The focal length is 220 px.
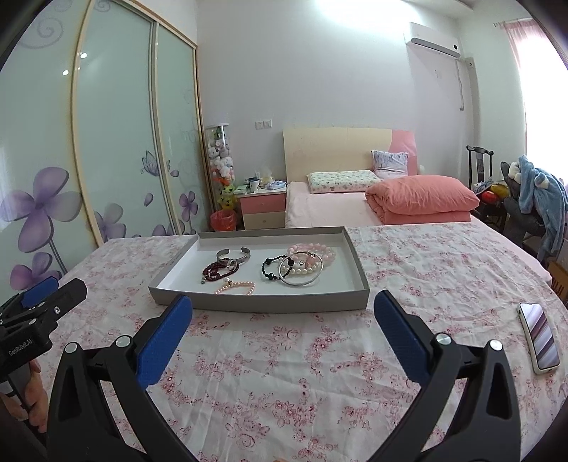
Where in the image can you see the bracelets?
(270, 268)

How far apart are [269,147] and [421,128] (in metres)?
1.824

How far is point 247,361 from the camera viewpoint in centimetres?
21.2

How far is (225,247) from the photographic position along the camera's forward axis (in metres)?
0.463

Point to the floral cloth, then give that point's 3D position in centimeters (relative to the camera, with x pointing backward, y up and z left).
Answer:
(284, 373), at (-19.6, -15.0, -0.1)

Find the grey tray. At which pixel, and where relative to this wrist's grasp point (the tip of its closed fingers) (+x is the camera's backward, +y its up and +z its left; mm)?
[256, 304], offset (-146, -60, 37)

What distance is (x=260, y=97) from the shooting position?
200.7 cm

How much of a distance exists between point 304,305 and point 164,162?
1646mm

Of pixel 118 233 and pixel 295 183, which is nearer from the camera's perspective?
pixel 118 233

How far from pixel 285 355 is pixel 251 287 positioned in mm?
139

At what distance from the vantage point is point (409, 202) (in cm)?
107.4

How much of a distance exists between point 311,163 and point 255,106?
0.868 metres

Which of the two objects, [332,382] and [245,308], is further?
[245,308]

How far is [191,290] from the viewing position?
1.107ft

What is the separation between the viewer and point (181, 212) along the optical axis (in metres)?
1.758

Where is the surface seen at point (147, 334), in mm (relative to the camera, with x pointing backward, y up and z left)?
(-67, -41, 54)

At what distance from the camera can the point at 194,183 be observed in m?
2.016

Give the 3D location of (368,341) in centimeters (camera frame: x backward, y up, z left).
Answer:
(-22.0, -13.0, -10.0)

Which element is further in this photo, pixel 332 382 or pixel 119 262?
pixel 119 262

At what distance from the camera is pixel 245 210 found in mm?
2132
